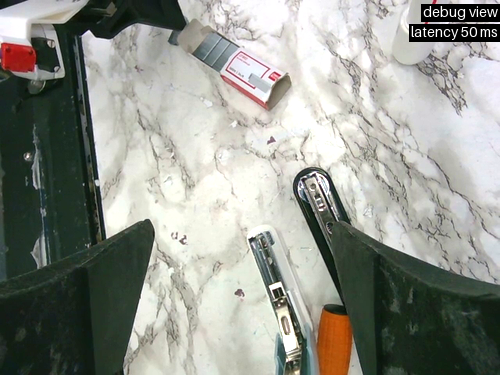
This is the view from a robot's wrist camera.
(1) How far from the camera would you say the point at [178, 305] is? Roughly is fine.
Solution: 31 cm.
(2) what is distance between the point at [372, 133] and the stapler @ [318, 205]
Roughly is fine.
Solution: 9 cm.
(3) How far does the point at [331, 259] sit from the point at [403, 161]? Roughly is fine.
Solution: 11 cm.
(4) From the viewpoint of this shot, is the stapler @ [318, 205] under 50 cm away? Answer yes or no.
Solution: Yes.
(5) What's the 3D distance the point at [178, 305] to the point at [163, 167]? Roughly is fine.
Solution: 15 cm.
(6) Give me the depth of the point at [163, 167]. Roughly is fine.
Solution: 34 cm.
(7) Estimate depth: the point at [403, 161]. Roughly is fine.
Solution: 27 cm.
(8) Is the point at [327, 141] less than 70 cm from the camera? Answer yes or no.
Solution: Yes.
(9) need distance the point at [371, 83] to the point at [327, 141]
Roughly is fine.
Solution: 7 cm.
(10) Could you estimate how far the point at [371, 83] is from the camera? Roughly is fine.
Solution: 29 cm.
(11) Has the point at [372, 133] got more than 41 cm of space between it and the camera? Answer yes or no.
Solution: No.
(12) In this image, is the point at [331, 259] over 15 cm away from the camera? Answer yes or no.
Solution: Yes.
